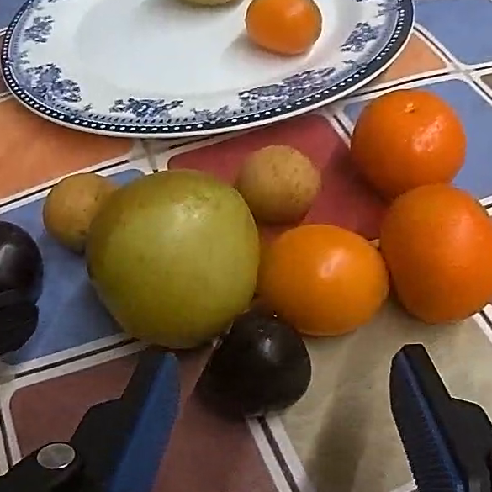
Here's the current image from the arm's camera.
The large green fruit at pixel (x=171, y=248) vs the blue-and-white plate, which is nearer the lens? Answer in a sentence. Comparing how far the large green fruit at pixel (x=171, y=248) and the blue-and-white plate are from the camera, the nearer is the large green fruit.
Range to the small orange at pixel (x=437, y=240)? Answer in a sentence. The small orange at pixel (x=437, y=240) has a depth from the camera of 5.3 inches.
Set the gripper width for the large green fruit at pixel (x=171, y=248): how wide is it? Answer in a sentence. To fit around the large green fruit at pixel (x=171, y=248), the fingers should spread 1.8 inches.
